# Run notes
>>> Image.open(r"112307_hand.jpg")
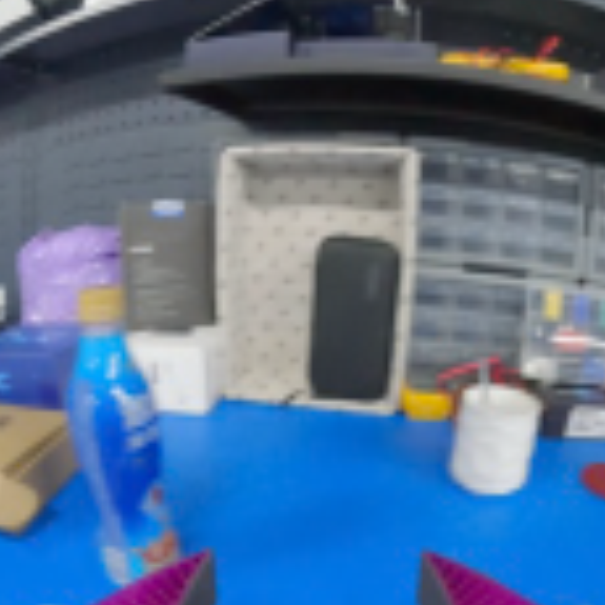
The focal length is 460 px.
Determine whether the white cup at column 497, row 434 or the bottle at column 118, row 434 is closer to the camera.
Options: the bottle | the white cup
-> the bottle
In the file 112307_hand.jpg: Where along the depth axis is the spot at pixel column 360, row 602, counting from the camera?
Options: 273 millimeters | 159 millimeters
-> 273 millimeters
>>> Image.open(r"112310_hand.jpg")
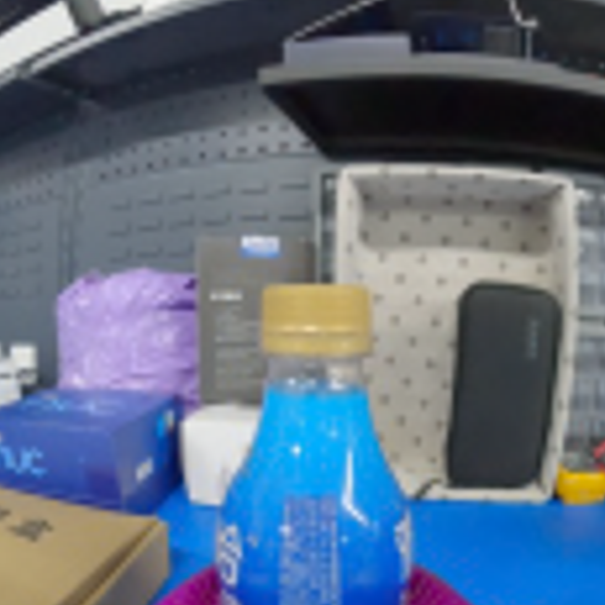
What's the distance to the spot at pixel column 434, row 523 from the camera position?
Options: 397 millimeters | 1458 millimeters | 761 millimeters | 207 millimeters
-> 397 millimeters
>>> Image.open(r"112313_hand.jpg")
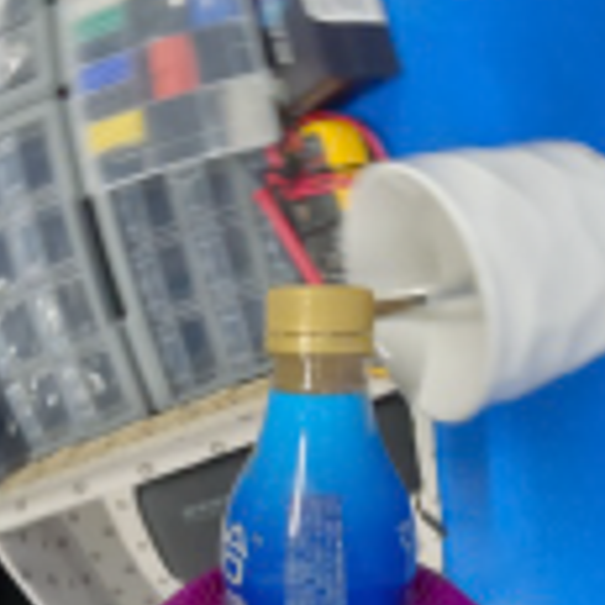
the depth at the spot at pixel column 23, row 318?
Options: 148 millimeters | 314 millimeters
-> 314 millimeters
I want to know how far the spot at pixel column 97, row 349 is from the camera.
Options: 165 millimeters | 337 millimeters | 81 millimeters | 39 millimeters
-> 337 millimeters
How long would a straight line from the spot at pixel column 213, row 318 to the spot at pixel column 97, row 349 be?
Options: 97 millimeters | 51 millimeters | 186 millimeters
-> 97 millimeters
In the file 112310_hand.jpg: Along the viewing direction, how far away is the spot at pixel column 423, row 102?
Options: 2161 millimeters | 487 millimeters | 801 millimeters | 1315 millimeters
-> 487 millimeters
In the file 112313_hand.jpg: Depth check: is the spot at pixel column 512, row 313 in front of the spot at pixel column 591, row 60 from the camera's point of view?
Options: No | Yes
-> Yes
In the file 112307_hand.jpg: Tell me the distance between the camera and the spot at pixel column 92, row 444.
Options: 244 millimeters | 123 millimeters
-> 244 millimeters
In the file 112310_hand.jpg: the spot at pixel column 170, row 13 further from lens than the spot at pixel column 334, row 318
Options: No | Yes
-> Yes
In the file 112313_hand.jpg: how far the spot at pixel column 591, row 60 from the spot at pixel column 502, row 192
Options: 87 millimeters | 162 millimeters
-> 87 millimeters
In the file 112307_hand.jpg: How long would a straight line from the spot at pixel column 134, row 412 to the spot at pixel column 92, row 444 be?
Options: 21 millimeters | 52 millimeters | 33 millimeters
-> 33 millimeters
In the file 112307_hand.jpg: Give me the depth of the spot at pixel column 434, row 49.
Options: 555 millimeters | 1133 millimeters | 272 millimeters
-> 555 millimeters
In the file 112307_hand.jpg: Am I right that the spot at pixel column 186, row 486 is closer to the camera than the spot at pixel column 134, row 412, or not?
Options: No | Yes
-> No
